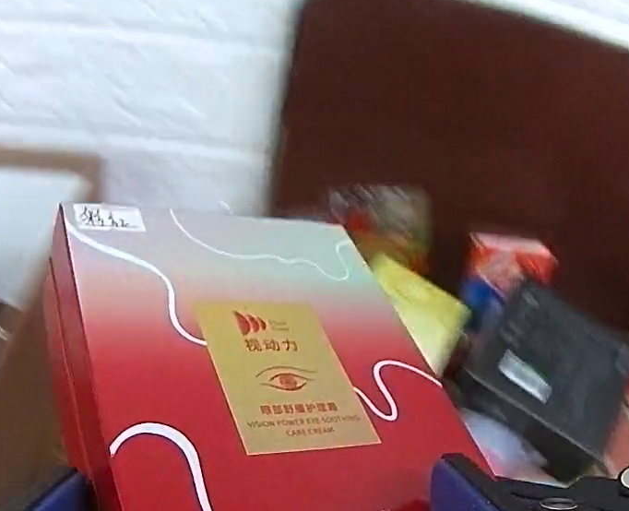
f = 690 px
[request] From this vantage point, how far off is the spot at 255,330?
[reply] 16.8 centimeters
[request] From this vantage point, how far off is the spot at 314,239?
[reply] 20.7 centimeters
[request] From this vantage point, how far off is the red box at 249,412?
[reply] 14.8 centimeters
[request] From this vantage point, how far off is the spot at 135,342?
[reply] 15.3 centimeters
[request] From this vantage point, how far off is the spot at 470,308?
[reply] 49.5 centimeters
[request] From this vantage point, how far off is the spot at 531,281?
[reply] 44.4 centimeters
